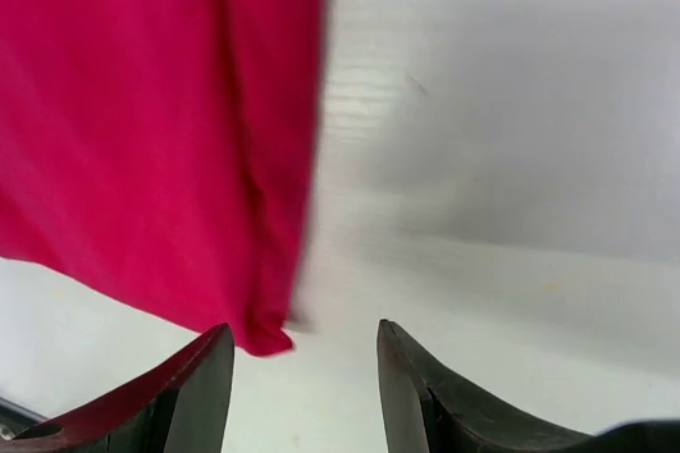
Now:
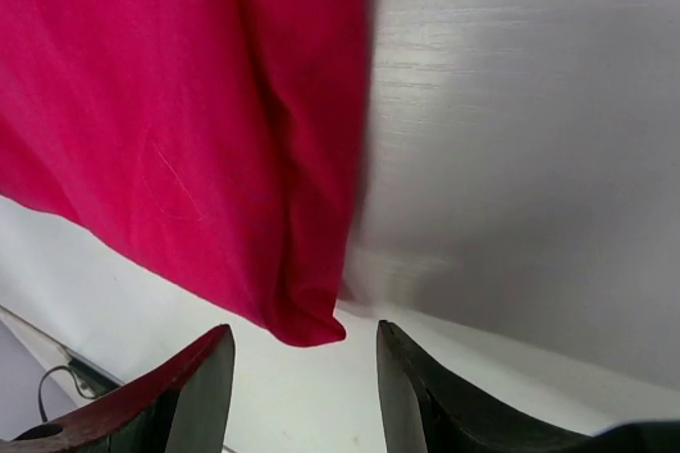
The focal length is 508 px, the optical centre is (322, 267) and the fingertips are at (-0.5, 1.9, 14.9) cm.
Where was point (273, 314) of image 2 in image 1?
[240, 331]
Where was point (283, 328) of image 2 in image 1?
[249, 341]
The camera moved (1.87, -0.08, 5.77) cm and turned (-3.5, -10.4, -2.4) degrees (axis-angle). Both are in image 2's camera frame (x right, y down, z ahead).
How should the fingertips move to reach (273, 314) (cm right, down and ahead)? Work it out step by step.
Match in image 1: (240, 331)
Lens distortion: small
Without the rotation = (240, 331) rotated by (3.5, 10.4, 2.4) degrees = (331, 297)
Disparity in x = 331 - 273 = 58 px
Pixels from centre = 331 - 322 = 9 px
Depth = (focal length × move right - pixels from centre × move ahead) / disparity = (508 × 1.87 - 9 × 5.77) / 58 = (949.96 - 51.93) / 58 = 898.03 / 58 = 15.5 cm
Right of the camera = (x - centre x) × depth / focal length = (273 - 322) × 15.5 / 508 = -1.5 cm
Down from the camera = (y - centre y) × depth / focal length = (314 - 267) × 15.5 / 508 = 1.4 cm
Offset = (right, down, depth) - fingertips = (-1.5, 1.4, 15.5) - (-0.5, 1.9, 14.9) = (-1.0, -0.5, 0.6) cm
If I closed now, would that point be between the fingertips? maybe
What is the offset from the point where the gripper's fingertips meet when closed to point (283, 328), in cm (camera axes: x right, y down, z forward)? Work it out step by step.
Match in image 1: (249, 341)
Lens distortion: small
Without the rotation = (249, 341) rotated by (3.5, 10.4, 2.4) degrees = (340, 308)
Disparity in x = 340 - 283 = 57 px
Pixels from centre = 340 - 322 = 18 px
Depth = (focal length × move right - pixels from centre × move ahead) / disparity = (508 × 1.87 - 18 × 5.77) / 57 = (949.96 - 103.86) / 57 = 846.1 / 57 = 14.8 cm
Right of the camera = (x - centre x) × depth / focal length = (283 - 322) × 14.8 / 508 = -1.1 cm
Down from the camera = (y - centre y) × depth / focal length = (328 - 267) × 14.8 / 508 = 1.8 cm
Offset = (right, down, depth) - fingertips = (-1.1, 1.8, 14.8) - (-0.5, 1.9, 14.9) = (-0.6, -0.1, -0.1) cm
If I closed now, would that point be between the fingertips? yes
